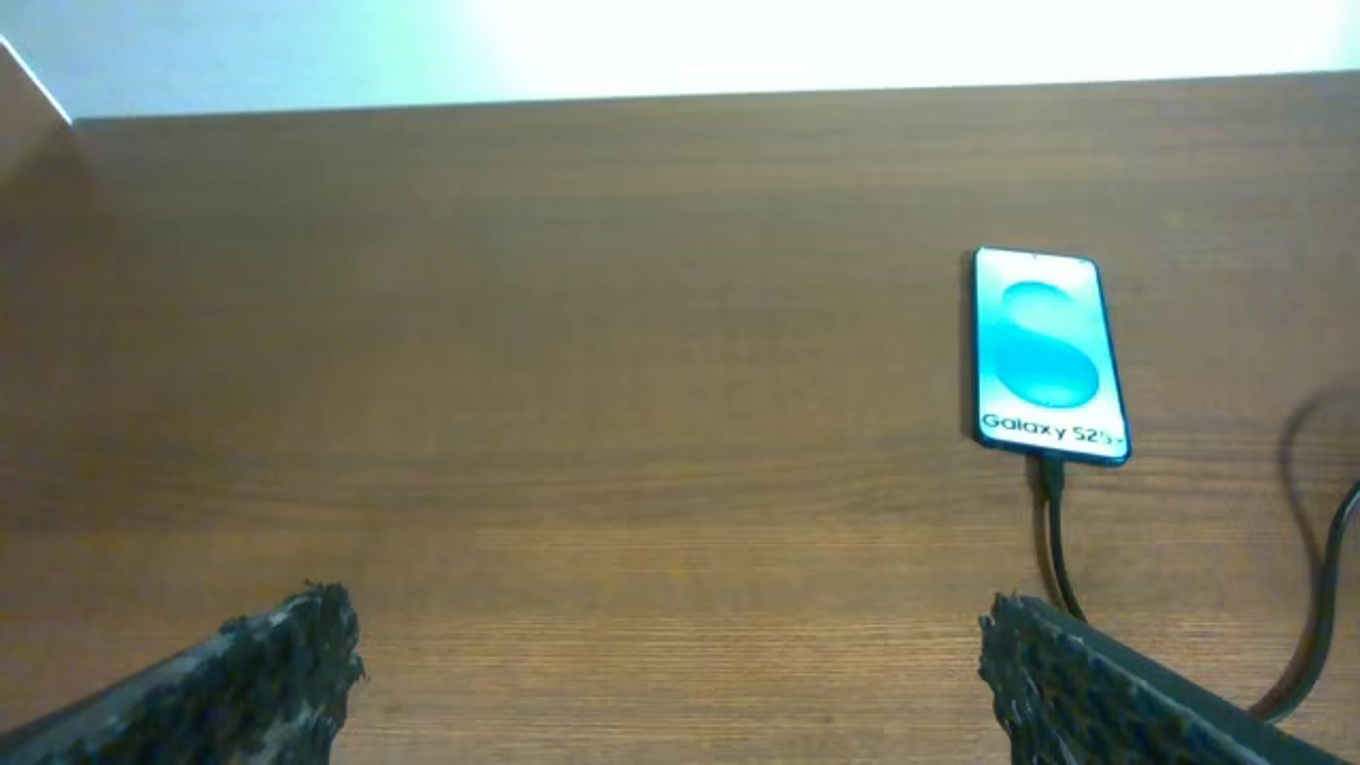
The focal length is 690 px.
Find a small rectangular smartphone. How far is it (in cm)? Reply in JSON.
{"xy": [1046, 383], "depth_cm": 37.9}
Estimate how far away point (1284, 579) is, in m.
0.312
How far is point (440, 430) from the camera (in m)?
0.385
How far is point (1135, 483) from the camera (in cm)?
34.7
